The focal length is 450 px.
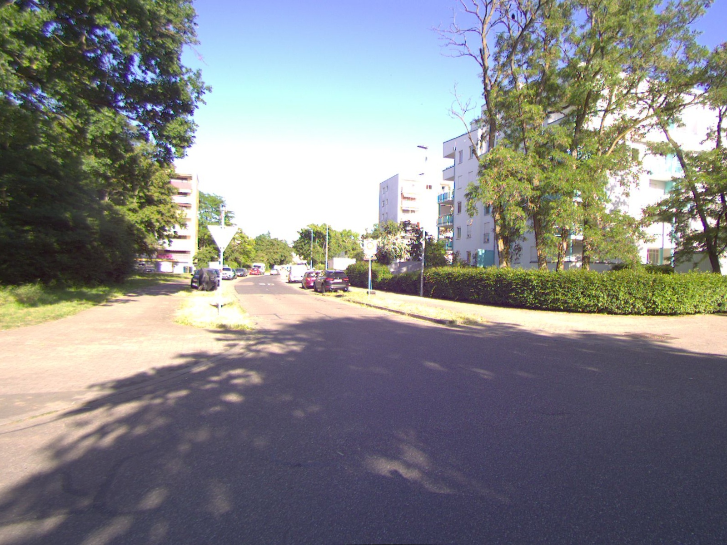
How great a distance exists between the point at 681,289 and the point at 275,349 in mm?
14974

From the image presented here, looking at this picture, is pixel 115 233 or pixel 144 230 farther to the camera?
pixel 144 230

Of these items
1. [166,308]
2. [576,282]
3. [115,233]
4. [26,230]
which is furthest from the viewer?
[115,233]

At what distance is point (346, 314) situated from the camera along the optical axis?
15.4 m

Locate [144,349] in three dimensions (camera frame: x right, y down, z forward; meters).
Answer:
(-4.04, 1.36, 8.56)

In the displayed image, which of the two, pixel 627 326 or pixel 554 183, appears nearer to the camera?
pixel 627 326

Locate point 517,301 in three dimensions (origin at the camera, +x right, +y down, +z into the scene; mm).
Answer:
(6621, 1185, 18770)

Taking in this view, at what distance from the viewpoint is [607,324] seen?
13.1 m

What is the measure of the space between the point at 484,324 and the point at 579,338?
309 centimetres

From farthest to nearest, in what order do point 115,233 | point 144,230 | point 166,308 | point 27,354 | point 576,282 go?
point 144,230 → point 115,233 → point 576,282 → point 166,308 → point 27,354

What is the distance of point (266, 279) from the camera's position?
162 ft

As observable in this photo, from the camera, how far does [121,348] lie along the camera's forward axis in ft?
28.2

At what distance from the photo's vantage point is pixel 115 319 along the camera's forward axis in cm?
1200

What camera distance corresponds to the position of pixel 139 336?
32.7 feet

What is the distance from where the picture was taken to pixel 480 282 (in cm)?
2062

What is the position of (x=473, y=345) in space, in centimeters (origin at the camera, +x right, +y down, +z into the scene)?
(231, 148, 921)

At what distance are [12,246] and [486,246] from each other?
36125mm

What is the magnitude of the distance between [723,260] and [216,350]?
35.0 metres

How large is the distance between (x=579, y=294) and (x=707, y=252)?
1692 centimetres

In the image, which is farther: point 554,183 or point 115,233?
point 115,233

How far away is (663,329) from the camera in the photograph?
12.0 meters

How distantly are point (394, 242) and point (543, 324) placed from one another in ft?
133

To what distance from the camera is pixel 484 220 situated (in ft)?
150
